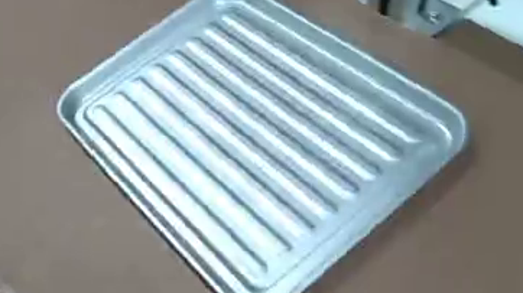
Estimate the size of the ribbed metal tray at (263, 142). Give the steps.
Real size ≈ 20.0 cm
Edge pixels: (152, 221), (346, 44)
Size in pixels = √((346 − 152)² + (221 − 44)²) = 263 px
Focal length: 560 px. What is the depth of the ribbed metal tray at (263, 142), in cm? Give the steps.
Distance from the camera = focal length × real size / size in pixels = 560 × 20.0 / 263 = 42.6 cm
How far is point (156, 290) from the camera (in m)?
0.360
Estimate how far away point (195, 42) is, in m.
0.477
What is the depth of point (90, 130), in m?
0.448
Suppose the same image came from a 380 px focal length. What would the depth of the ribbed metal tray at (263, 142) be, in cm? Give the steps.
Distance from the camera = focal length × real size / size in pixels = 380 × 20.0 / 263 = 28.9 cm
